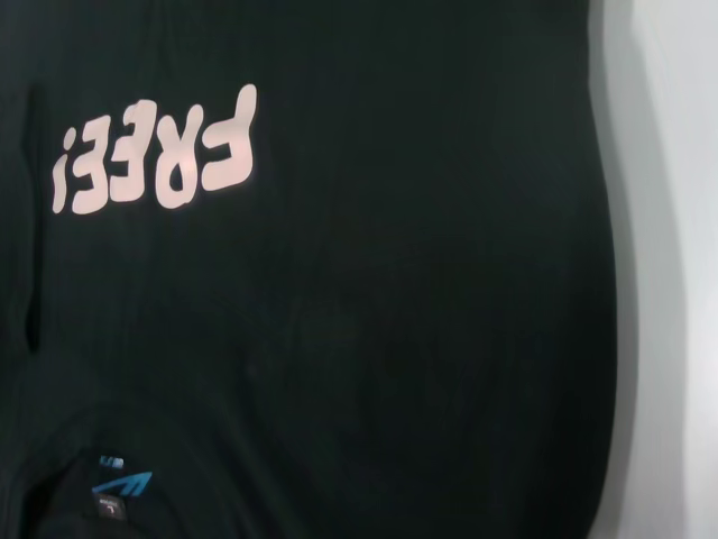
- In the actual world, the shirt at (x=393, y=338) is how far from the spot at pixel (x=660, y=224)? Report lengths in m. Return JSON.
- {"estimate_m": 0.095}
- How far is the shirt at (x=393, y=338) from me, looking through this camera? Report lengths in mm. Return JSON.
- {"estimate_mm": 241}
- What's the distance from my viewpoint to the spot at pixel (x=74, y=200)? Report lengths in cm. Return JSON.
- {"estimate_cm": 38.6}
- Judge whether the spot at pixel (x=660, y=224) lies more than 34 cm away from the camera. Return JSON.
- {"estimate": false}
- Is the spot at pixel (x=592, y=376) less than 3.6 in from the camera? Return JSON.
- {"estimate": false}
